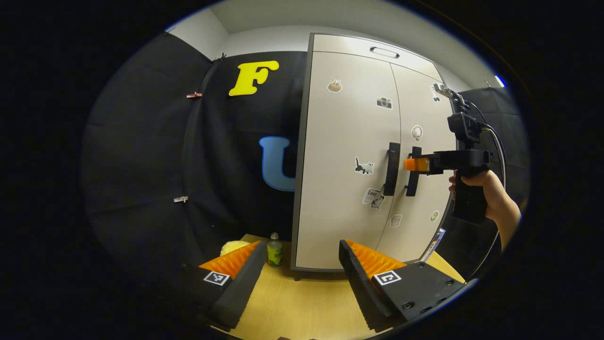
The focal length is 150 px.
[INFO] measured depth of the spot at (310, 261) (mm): 417
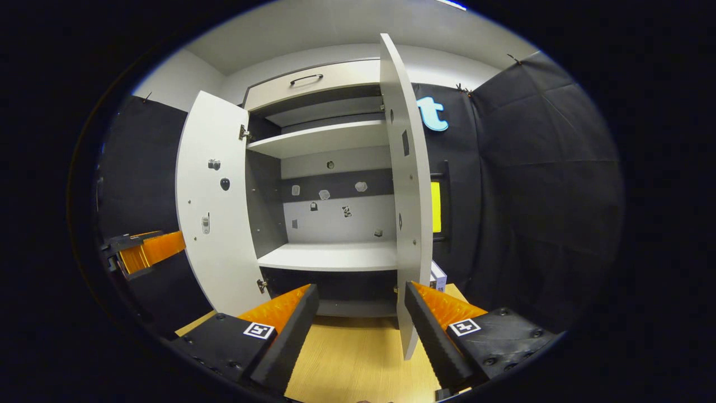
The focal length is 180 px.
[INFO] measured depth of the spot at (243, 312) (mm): 373
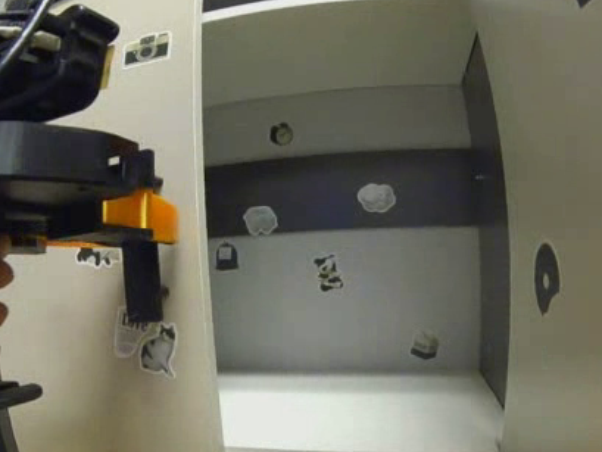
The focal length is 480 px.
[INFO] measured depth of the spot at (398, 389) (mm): 495
